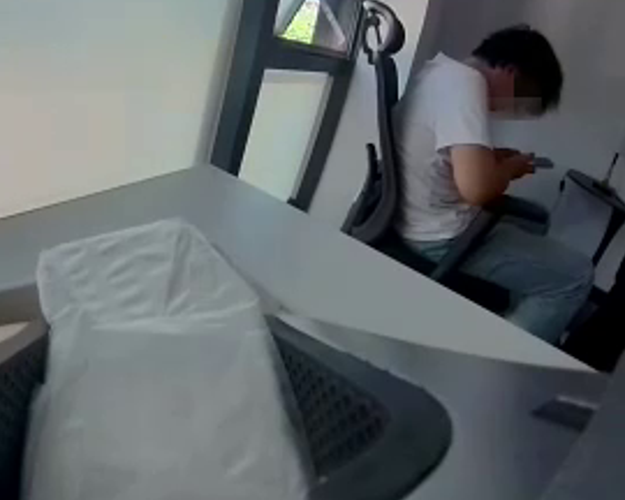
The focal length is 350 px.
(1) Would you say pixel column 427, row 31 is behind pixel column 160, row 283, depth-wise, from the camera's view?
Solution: Yes
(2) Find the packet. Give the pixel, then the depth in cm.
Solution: column 158, row 417, 7.6 cm
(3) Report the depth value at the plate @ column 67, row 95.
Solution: I can't answer that: there isn't a plate in the photo.
